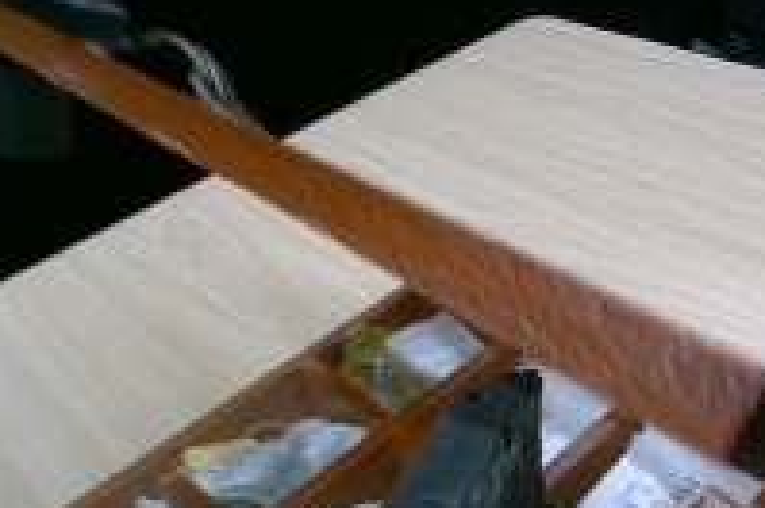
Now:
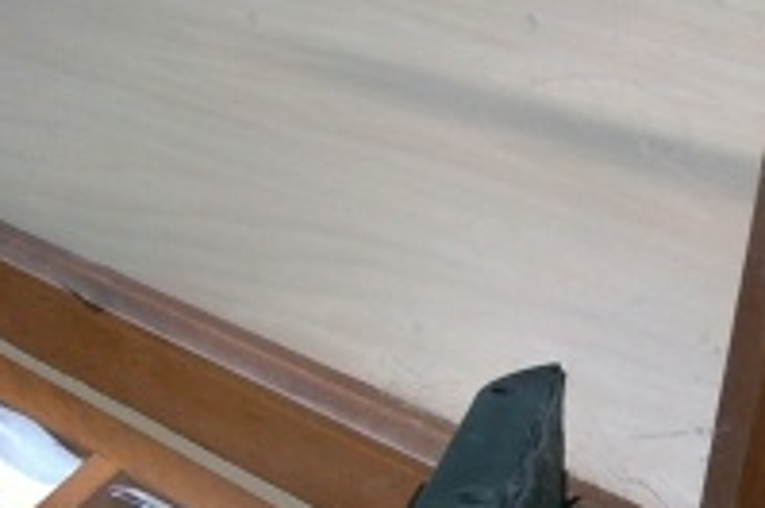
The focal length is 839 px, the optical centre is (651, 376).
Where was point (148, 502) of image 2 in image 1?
[647, 425]
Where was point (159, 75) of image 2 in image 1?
[555, 181]
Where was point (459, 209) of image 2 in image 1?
out of view
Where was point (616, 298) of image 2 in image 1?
out of view
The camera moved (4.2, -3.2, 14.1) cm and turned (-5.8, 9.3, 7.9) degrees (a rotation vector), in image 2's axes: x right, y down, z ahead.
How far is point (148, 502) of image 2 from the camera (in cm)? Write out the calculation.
In image 1: (647, 425)
Lens distortion: small
With the camera's turn undone = (647, 425) rotated by (5.8, -9.3, -7.9) degrees = (511, 350)
Parallax in x = 511 − 148 = 363 px
Pixels from centre = 511 − 651 = -140 px
Depth = (focal length × move right − pixels from centre × move ahead) ÷ parallax = (839 × 4.2 − (-140) × 14.1) ÷ 363 = (3523.8 − (-1974)) ÷ 363 = 5497.8 ÷ 363 = 15.1 cm
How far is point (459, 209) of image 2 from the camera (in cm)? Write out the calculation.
In image 1: out of view, so can't triangulate
Depth by eye ≈ 26.5 cm
